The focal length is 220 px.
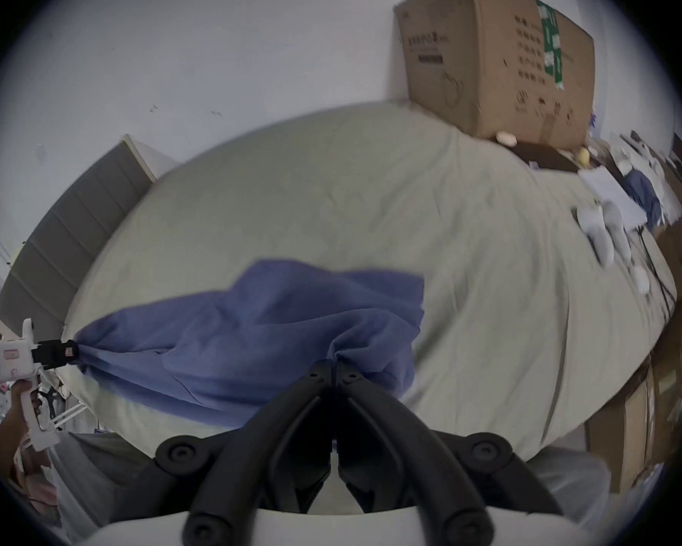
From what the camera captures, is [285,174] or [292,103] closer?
[285,174]

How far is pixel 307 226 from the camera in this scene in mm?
311

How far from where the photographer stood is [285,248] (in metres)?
0.29

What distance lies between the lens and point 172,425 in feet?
0.53

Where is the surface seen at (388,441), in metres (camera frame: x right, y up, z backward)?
(0.015, -0.051, -0.053)

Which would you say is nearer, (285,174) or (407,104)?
(285,174)

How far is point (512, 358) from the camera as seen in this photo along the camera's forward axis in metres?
0.15

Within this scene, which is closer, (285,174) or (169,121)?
(285,174)

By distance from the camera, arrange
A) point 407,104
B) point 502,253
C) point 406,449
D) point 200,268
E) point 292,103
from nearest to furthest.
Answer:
1. point 406,449
2. point 502,253
3. point 200,268
4. point 407,104
5. point 292,103

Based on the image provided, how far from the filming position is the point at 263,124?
34.51 inches

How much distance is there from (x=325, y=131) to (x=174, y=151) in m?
0.97

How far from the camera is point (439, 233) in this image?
0.26 m

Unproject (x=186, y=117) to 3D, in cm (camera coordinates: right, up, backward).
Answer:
(-78.9, 80.8, -75.0)

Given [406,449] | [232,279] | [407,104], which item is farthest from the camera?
[407,104]

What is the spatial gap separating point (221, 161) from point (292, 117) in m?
0.43

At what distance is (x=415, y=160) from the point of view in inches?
15.05

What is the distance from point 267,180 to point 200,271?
9.88 inches

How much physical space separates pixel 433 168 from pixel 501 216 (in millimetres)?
159

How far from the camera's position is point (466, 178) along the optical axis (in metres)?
0.32

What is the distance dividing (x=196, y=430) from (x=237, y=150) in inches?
33.70

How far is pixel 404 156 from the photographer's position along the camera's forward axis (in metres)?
0.40

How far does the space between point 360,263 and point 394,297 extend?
6.3 centimetres

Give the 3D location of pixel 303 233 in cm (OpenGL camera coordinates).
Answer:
(-5.3, 5.7, -30.4)
